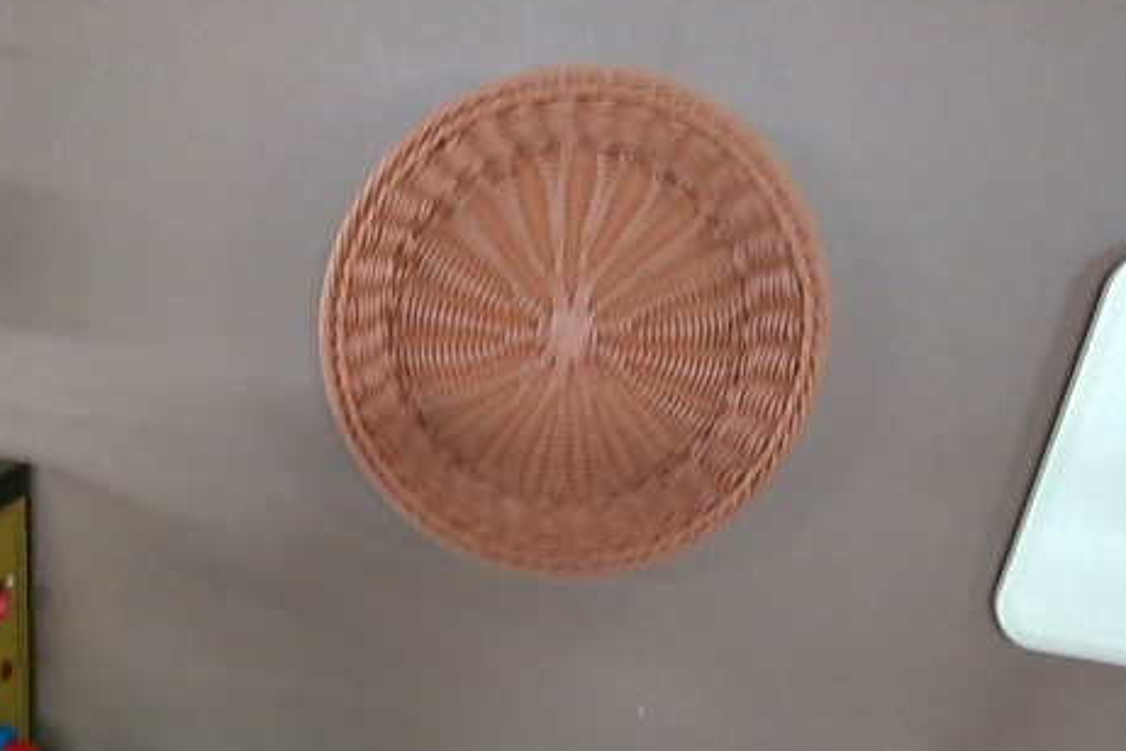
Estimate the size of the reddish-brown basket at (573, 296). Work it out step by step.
Physical size ≈ 29.0 cm
Opposite edges: (572, 69), (572, 574)
Apparent size = 574 − 69 = 505 px
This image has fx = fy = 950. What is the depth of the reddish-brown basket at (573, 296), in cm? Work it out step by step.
Distance = focal length × physical size / apparent size = 950 × 29.0 / 505 = 54.6 cm
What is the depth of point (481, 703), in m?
0.676
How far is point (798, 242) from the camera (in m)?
0.525
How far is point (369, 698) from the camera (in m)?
0.681
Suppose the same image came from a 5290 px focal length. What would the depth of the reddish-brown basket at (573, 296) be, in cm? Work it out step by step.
Distance = focal length × physical size / apparent size = 5290 × 29.0 / 505 = 303.8 cm
